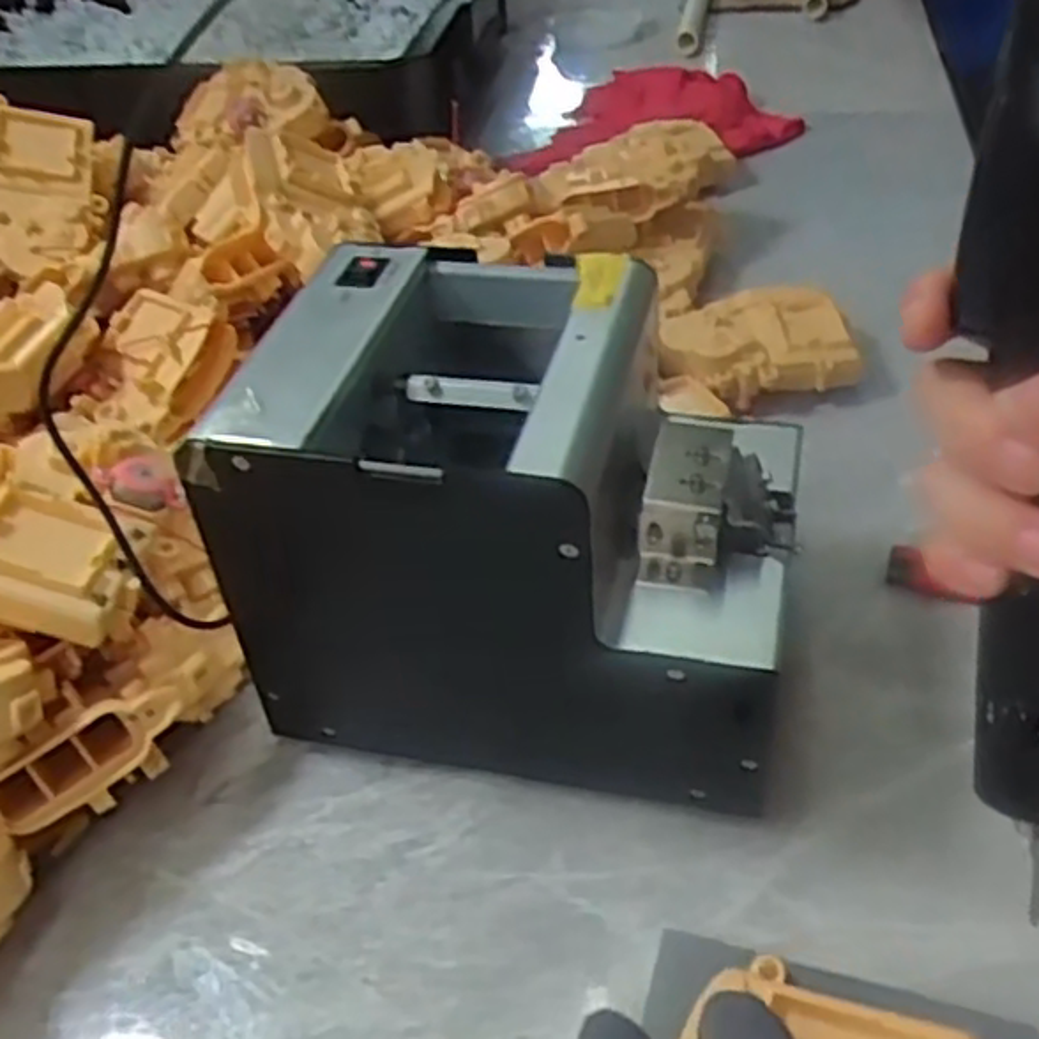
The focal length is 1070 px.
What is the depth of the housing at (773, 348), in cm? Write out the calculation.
Edges: (661, 370), (848, 326)
Actual size ≈ 9.8 cm
Size in the image = √((848 − 661)² + (370 − 326)²) = 192 px
Distance = focal length × actual size / size in the image = 1070 × 9.8 / 192 = 54.6 cm
